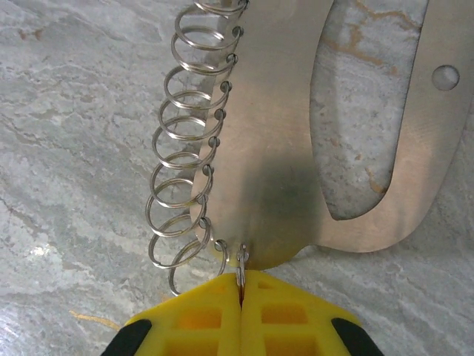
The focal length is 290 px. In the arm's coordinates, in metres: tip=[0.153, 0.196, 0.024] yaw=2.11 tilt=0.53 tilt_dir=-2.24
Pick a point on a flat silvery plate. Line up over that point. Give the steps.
Flat silvery plate: at (274, 148)
Going straight down, the gripper lands at: (247, 277)
Error right in the image ≈ 0.011 m
Error up in the image ≈ 0.046 m
Image right, in the arm's axes = (cos(yaw), sin(yaw)) = (cos(2.11), sin(2.11)) = (-0.513, 0.858)
Image up, in the arm's axes = (-sin(yaw), cos(yaw)) = (-0.858, -0.513)
Move = error right × image right + error up × image up = 0.011 × (-0.513, 0.858) + 0.046 × (-0.858, -0.513) = (-0.045, -0.014) m
New position = tip + move = (0.153, 0.196) + (-0.045, -0.014) = (0.108, 0.182) m
Length of the move = √((-0.045)² + (-0.014)²) = 0.047 m
Already lined up (within 0.02 m)? 0.047 ≥ 0.02, so no
